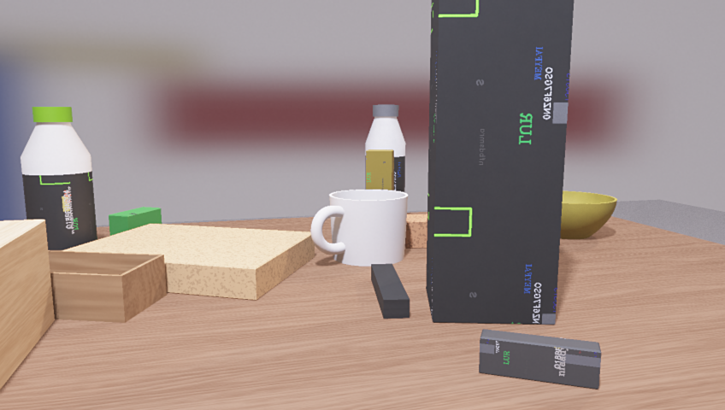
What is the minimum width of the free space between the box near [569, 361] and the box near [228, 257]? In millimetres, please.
approximately 173 mm
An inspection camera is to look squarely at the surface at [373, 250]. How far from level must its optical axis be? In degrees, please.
approximately 3°
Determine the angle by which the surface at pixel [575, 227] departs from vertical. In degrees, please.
approximately 36°
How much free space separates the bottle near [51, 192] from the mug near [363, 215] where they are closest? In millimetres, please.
approximately 198 mm
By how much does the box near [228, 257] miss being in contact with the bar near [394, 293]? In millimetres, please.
approximately 68 mm
